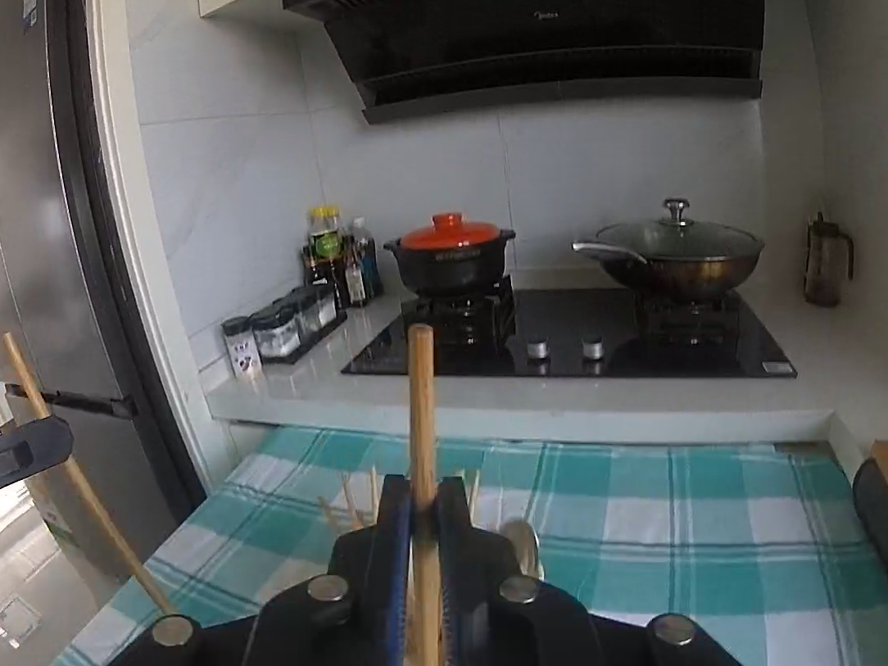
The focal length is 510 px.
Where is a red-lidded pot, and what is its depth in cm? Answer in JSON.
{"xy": [454, 256], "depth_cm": 86.8}
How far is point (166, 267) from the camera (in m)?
0.78
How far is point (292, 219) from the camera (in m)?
1.14
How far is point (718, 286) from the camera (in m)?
0.70
